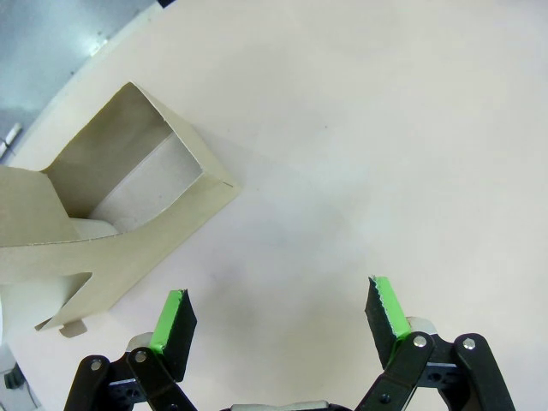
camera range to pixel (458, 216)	225 millimetres
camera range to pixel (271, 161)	252 millimetres
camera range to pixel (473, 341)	86 millimetres
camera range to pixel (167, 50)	275 millimetres
